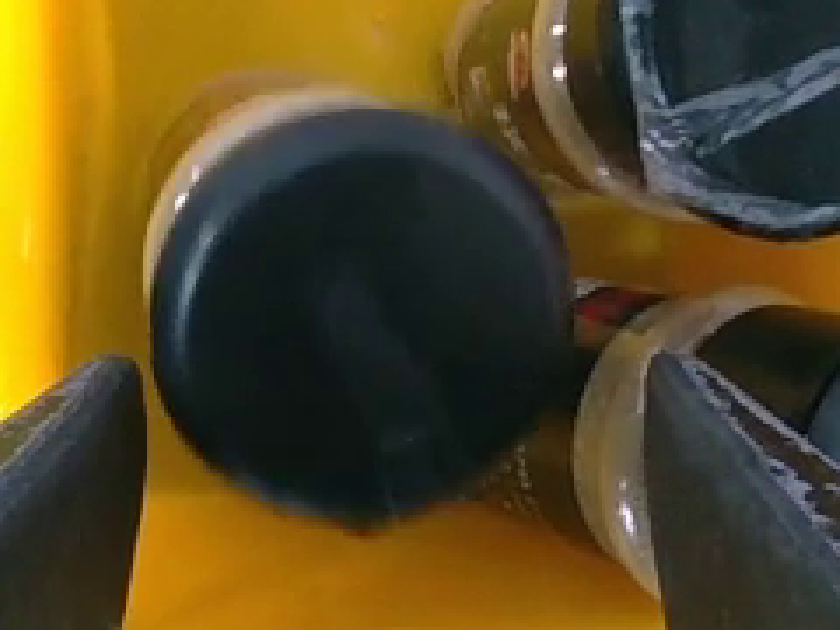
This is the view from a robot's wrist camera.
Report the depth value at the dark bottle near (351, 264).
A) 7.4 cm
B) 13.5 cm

B) 13.5 cm

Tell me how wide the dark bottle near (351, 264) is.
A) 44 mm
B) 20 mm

A) 44 mm

